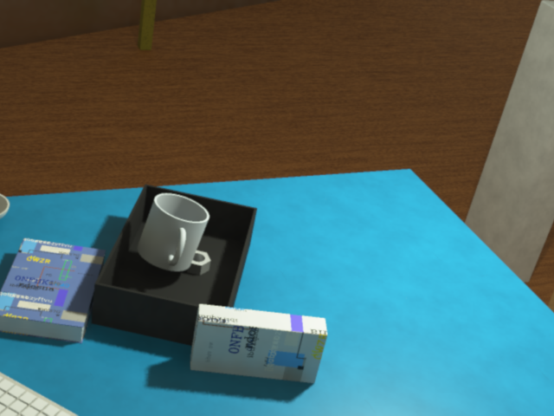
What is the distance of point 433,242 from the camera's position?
1.677 m

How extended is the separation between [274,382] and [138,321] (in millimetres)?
220

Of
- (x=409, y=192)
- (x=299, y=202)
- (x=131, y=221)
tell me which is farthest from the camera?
(x=409, y=192)

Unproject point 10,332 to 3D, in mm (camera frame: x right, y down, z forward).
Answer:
(-385, 180, 1262)

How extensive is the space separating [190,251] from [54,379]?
12.09 inches

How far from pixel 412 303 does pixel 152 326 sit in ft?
1.503

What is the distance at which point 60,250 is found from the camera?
1396 millimetres

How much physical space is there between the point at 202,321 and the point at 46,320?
230 millimetres

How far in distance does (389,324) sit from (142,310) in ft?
1.350

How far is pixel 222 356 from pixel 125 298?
0.547 ft

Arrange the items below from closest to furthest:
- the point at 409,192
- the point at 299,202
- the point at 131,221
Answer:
1. the point at 131,221
2. the point at 299,202
3. the point at 409,192

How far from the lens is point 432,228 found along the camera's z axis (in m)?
1.719

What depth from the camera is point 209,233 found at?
1559mm

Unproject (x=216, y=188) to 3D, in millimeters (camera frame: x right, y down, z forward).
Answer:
(-116, -38, 1704)

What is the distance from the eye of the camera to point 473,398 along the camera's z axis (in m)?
1.324

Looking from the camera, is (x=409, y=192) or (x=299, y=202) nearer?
(x=299, y=202)

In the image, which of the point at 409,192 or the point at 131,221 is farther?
the point at 409,192

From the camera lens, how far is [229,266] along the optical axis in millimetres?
1490

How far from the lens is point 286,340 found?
4.075 ft

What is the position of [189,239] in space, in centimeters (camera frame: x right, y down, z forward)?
(-13.8, 5.0, 137.7)

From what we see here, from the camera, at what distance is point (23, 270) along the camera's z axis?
1.338 meters

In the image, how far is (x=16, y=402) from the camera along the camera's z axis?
3.709 ft
